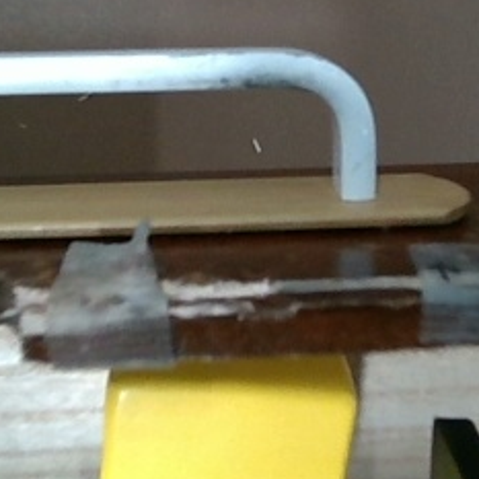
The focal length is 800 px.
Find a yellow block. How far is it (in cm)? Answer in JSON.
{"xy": [223, 453], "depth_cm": 16.8}
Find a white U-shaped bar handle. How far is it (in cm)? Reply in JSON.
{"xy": [118, 72], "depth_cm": 15.6}
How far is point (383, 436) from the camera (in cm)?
22.3
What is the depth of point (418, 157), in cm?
32.2
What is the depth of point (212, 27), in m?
0.30
